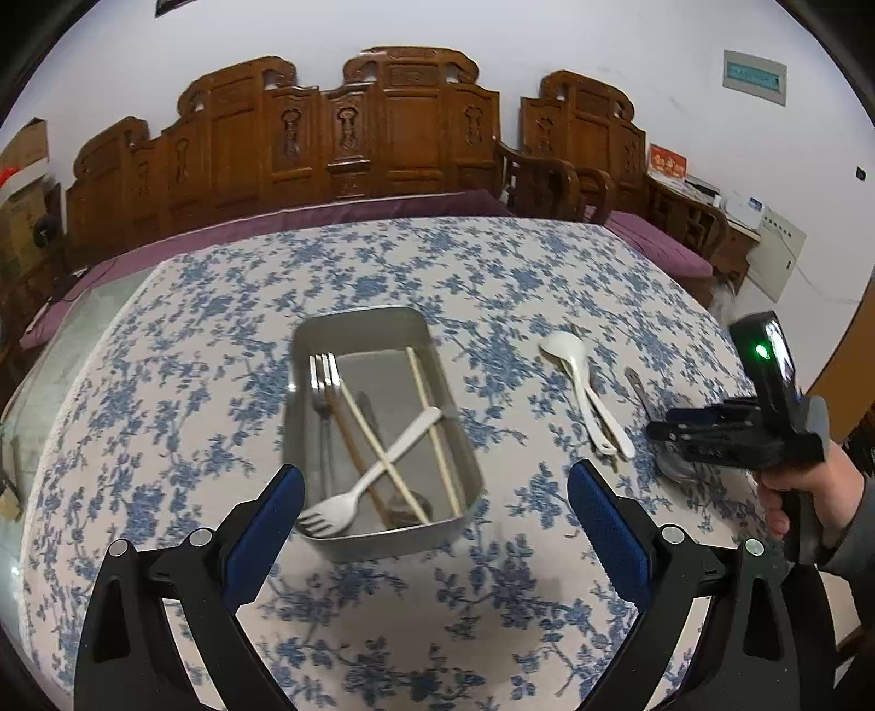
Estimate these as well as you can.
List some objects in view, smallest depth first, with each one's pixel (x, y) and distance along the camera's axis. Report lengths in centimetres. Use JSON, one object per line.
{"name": "white plastic fork", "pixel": [330, 517], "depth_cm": 20.3}
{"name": "metal spoon", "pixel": [400, 514], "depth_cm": 22.5}
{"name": "wooden chopstick", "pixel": [340, 420], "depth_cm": 28.0}
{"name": "metal fork", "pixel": [324, 377], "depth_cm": 30.2}
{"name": "gray plastic tray", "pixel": [368, 345], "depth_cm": 33.7}
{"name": "white spoon", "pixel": [563, 345], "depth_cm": 34.2}
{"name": "carved wooden armchair", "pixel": [584, 121], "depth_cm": 108.2}

